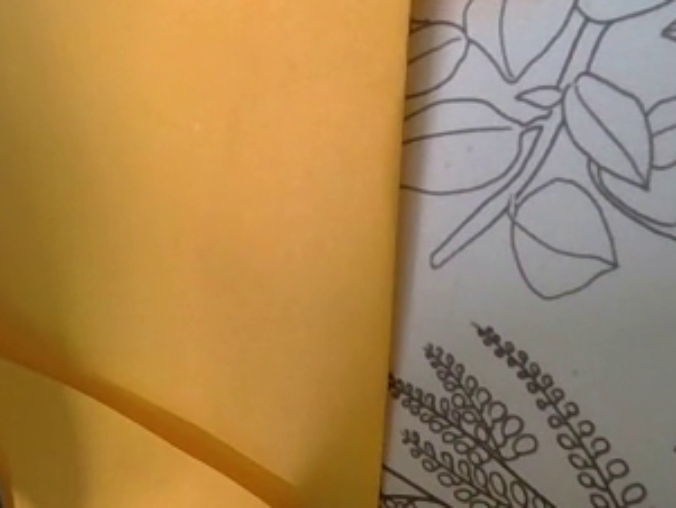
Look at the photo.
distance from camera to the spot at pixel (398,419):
8.5 centimeters
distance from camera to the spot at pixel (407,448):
8.5 centimeters
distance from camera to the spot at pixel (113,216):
9.9 centimeters
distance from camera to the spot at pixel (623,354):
7.1 centimeters
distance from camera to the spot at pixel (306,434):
9.0 centimeters
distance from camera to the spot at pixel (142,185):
9.6 centimeters
